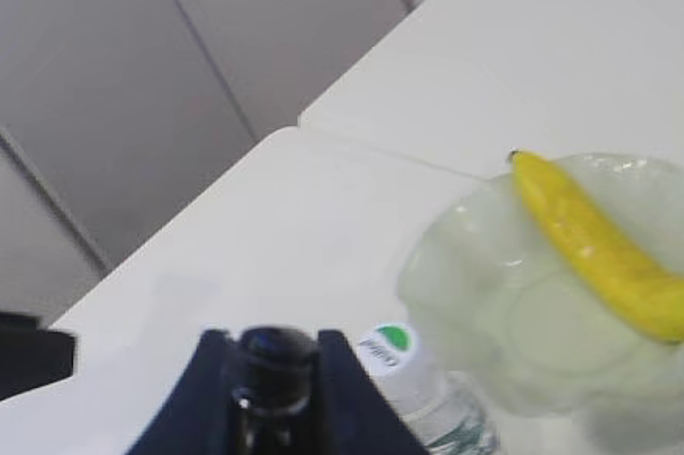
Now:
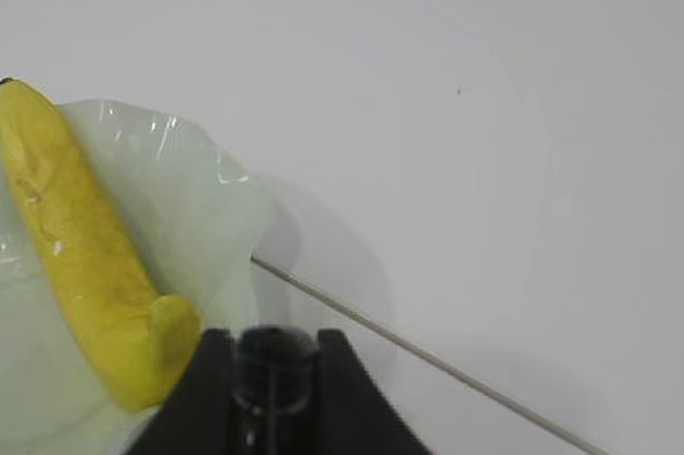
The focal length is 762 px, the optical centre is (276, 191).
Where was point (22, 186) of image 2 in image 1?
[548, 217]
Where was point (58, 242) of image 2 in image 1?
[586, 248]
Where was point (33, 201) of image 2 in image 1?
[559, 225]
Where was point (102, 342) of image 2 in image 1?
[648, 301]
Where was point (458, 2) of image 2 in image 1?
out of view
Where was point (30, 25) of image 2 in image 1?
[462, 107]
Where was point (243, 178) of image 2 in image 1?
out of view
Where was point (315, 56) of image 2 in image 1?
out of view
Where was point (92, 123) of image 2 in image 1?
[579, 171]
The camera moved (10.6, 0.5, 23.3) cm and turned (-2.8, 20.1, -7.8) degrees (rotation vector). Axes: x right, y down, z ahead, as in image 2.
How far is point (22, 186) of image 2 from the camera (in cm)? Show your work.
Match in image 1: (548, 217)
Lens distortion: small
Without the rotation = (548, 217) rotated by (2.8, -20.1, 7.8) degrees = (267, 196)
Disparity in x = 267 − 22 = 245 px
Pixels from centre = 267 − 276 = -9 px
Depth = (focal length × move right − pixels from centre × move ahead) ÷ disparity = (762 × 10.6 − (-9) × 23.3) ÷ 245 = (8077.2 − (-209.7)) ÷ 245 = 8286.9 ÷ 245 = 33.8 cm
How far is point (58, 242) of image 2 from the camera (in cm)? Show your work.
Match in image 1: (586, 248)
Lens distortion: small
Without the rotation = (586, 248) rotated by (2.8, -20.1, 7.8) degrees = (296, 229)
Disparity in x = 296 − 58 = 238 px
Pixels from centre = 296 − 276 = 20 px
Depth = (focal length × move right − pixels from centre × move ahead) ÷ disparity = (762 × 10.6 − 20 × 23.3) ÷ 238 = (8077.2 − 466) ÷ 238 = 7611.2 ÷ 238 = 32.0 cm
